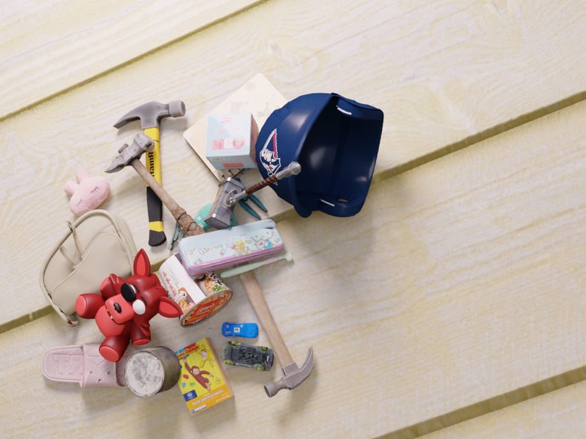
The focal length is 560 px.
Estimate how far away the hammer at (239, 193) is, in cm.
102.9
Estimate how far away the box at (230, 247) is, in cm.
112.5
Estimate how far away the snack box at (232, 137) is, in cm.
115.1
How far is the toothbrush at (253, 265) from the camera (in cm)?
114.3
